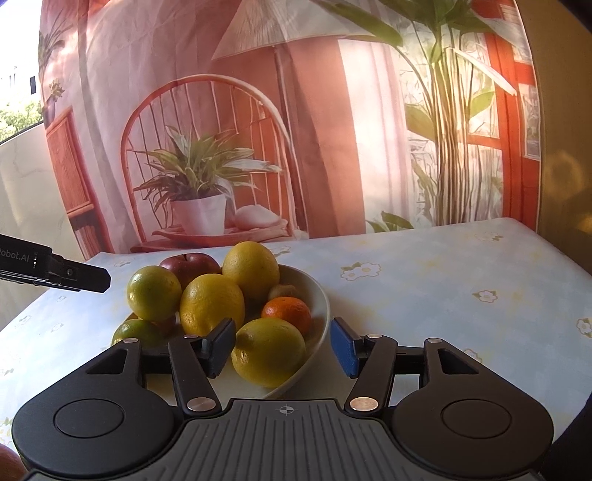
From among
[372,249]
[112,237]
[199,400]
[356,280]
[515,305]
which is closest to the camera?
[199,400]

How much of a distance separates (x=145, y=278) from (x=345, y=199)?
0.385 meters

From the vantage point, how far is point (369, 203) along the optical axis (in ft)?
1.589

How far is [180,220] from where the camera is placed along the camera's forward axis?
0.582 meters

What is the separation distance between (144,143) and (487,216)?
72.0 centimetres

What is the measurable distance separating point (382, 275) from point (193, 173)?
41.5 cm

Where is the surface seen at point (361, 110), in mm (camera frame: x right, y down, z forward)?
(134, -252, 405)

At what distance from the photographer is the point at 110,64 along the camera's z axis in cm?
42.4

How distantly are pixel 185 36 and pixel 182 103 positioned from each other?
14.8 centimetres

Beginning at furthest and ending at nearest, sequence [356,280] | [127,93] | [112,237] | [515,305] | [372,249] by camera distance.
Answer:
[112,237], [127,93], [372,249], [356,280], [515,305]

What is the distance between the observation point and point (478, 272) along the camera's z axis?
24.5cm

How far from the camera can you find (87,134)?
1.709 ft

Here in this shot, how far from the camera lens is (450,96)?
346mm

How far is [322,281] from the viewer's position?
302 millimetres

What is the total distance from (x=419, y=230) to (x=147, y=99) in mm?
573

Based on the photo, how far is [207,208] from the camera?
1.798 ft

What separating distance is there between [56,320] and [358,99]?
1.939ft

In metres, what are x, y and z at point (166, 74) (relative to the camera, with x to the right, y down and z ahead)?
(-0.230, -0.369, 0.424)

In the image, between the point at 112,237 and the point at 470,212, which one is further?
the point at 112,237

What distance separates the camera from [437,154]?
15.95 inches

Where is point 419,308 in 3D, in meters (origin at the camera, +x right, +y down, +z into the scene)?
(0.124, 0.044, 0.225)

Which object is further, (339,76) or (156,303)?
(339,76)

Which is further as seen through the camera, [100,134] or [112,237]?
[112,237]
